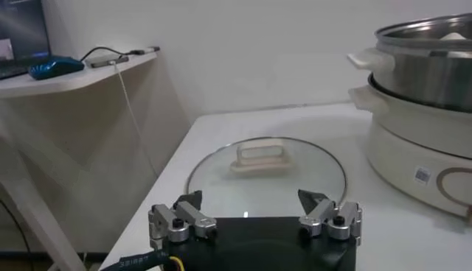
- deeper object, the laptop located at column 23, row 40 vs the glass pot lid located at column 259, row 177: laptop
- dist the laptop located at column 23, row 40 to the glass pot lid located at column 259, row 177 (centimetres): 80.7
